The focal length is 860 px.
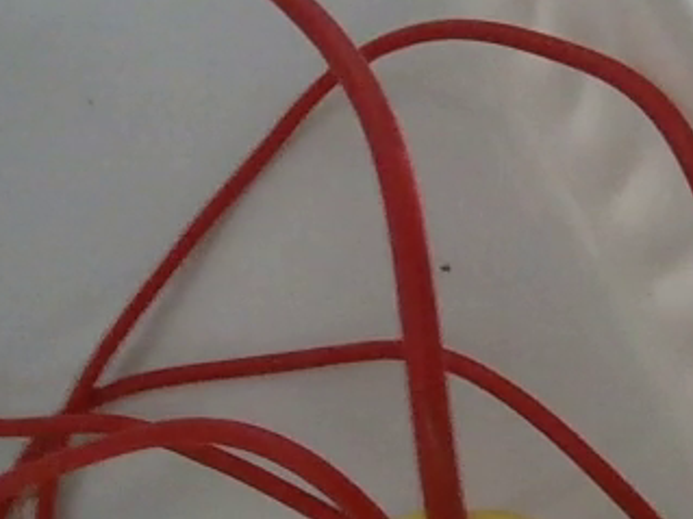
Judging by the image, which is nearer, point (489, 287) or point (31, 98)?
point (489, 287)

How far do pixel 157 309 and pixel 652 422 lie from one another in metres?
0.087

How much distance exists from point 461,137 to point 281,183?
0.108 feet

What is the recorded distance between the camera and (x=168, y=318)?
6.11 inches

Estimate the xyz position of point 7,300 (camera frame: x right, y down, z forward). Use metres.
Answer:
(-0.060, 0.007, 0.162)

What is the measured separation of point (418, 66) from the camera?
0.149 metres

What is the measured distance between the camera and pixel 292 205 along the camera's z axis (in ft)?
0.501

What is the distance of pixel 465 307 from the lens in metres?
0.144

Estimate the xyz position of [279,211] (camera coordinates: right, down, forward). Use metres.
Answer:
(-0.011, -0.008, 0.153)

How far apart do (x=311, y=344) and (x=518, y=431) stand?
0.038m

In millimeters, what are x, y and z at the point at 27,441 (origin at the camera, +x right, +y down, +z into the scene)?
(-55, 32, 156)

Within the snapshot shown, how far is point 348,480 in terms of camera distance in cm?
14.4

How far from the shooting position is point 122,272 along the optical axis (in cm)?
15.8

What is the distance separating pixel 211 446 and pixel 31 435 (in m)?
0.032

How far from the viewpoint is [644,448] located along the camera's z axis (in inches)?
5.30

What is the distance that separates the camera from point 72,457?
151 millimetres

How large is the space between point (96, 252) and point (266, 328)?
0.114 feet

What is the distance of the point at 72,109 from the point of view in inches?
6.47

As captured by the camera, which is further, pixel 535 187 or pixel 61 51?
pixel 61 51

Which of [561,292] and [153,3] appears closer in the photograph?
[561,292]

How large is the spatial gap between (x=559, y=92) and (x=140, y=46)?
3.08 inches
